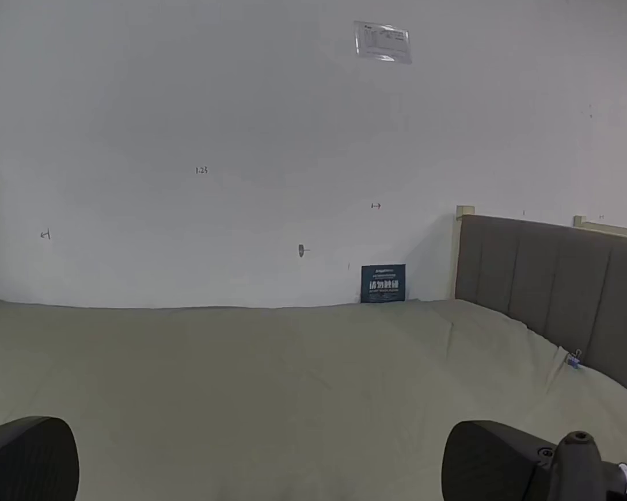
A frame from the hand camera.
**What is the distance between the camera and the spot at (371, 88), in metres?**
1.100 metres

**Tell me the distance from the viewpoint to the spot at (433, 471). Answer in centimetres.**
36.2 centimetres

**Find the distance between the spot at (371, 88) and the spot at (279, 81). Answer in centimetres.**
33.4 centimetres

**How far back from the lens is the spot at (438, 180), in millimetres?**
1191 millimetres

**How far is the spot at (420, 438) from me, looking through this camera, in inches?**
17.1 inches

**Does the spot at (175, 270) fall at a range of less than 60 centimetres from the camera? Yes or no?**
no

